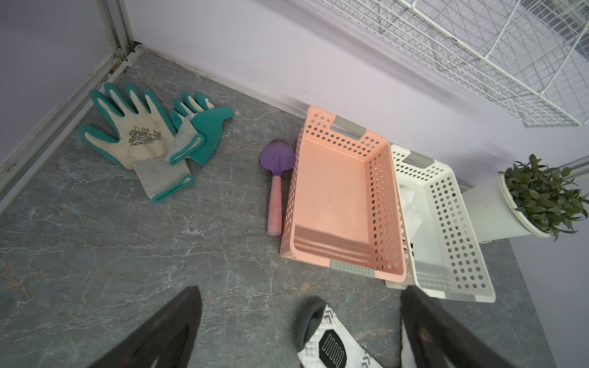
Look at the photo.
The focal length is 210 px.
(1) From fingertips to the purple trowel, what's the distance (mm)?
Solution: 308
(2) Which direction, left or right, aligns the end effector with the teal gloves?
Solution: left
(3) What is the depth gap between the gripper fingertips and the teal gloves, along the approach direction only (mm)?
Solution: 275
